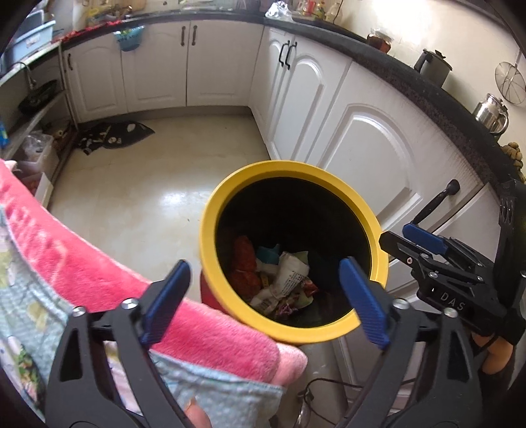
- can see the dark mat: yes
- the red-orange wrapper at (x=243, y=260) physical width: 55 millimetres
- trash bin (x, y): (x=210, y=211)
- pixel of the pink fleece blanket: (x=98, y=263)
